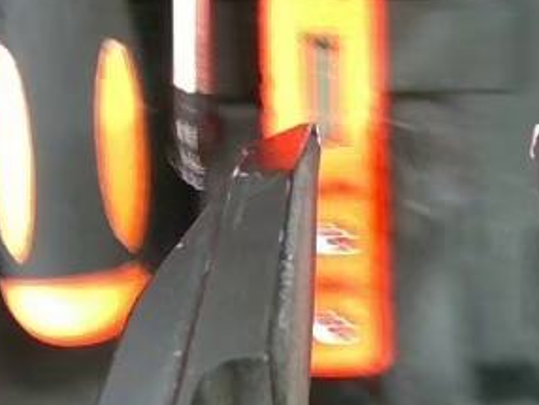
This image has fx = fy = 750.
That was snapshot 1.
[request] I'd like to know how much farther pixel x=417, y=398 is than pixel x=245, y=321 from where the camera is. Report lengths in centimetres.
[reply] approximately 5.6 cm
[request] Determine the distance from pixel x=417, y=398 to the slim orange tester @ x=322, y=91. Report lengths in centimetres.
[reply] approximately 5.2 cm
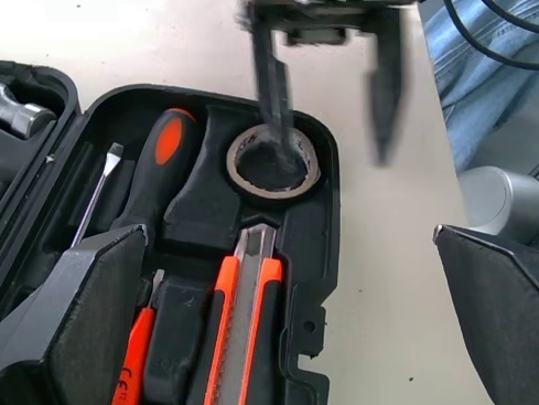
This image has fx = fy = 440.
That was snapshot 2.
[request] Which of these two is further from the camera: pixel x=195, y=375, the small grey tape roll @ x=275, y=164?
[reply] the small grey tape roll @ x=275, y=164
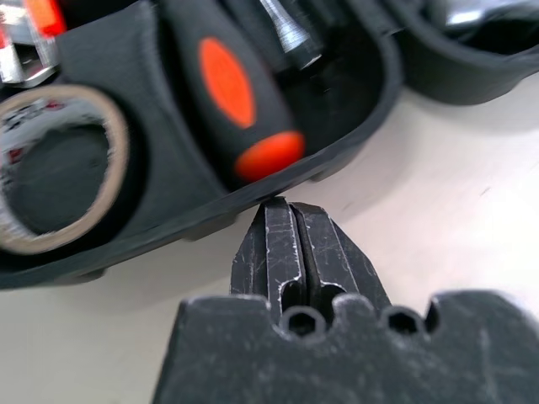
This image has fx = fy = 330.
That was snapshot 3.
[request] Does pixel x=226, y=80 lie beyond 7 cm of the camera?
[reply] yep
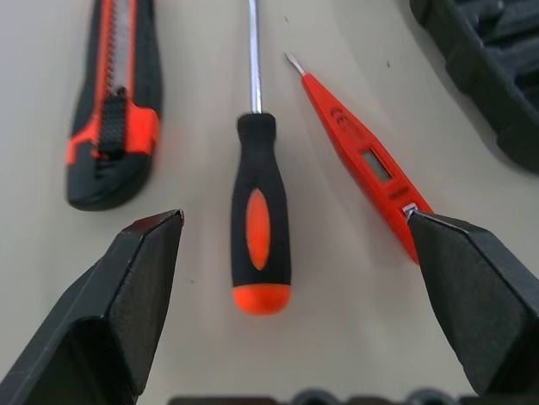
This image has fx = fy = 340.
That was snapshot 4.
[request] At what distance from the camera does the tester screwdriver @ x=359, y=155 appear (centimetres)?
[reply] approximately 14.7 cm
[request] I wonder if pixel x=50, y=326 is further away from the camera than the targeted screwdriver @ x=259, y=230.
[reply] nope
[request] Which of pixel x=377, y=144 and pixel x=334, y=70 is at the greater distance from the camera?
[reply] pixel x=334, y=70
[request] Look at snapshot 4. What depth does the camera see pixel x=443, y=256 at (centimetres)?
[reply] approximately 8.2 cm
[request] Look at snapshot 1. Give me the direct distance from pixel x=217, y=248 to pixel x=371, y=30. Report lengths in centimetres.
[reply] approximately 5.5 cm
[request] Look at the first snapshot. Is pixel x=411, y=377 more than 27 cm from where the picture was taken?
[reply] nope
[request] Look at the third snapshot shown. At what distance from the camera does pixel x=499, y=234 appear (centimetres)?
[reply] approximately 11.3 cm
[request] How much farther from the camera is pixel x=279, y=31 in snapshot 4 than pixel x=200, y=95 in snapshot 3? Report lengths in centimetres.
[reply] 7.6 cm
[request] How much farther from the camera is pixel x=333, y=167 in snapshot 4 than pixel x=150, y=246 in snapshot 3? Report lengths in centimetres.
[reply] 6.7 cm
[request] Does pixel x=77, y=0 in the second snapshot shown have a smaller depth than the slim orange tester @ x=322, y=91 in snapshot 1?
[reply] nope
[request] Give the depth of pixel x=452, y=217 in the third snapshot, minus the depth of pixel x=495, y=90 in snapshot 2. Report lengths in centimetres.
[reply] -69.9 cm
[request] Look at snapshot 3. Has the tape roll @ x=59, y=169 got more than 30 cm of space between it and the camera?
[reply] nope
